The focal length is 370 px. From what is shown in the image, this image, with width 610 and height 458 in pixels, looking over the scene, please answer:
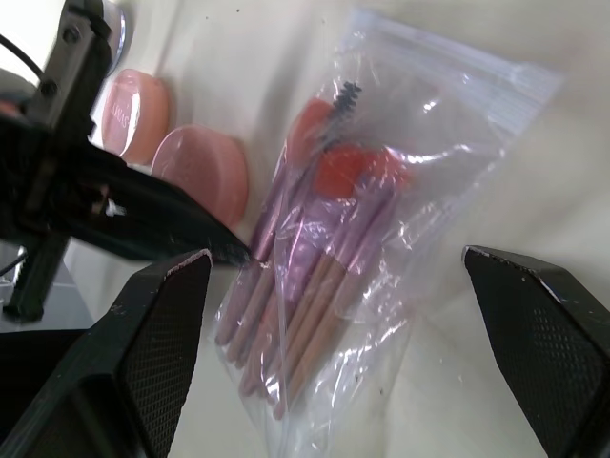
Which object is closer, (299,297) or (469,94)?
(469,94)

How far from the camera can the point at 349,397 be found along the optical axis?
12.2 centimetres

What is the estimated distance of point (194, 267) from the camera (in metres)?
0.091

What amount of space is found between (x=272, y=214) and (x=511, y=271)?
8.7cm

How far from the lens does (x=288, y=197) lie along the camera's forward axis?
5.51 inches

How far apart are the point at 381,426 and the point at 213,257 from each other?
0.260ft

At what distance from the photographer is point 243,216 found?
16.3 cm

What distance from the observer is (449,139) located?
103mm

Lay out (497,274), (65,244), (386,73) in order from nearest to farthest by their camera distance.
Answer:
(497,274) → (386,73) → (65,244)

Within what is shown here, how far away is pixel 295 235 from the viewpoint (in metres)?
0.136

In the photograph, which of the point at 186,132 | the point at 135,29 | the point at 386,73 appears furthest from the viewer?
the point at 135,29

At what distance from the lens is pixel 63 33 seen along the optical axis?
0.398 ft

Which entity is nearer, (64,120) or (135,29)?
(64,120)

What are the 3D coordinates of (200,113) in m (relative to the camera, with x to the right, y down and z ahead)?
(-0.053, -0.057, 0.188)

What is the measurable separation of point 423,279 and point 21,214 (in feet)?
0.423

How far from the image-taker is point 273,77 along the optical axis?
0.503 feet

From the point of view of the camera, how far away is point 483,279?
92 mm

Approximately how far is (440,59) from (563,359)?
8.3 centimetres

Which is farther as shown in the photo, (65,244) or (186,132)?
(186,132)

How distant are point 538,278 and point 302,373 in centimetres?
8.7

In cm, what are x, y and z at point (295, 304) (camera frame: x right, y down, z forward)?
(-0.3, 2.8, 13.1)

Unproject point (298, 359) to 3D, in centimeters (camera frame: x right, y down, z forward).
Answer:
(-0.2, 4.7, 13.2)

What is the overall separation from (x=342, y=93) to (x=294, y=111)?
2.3 centimetres
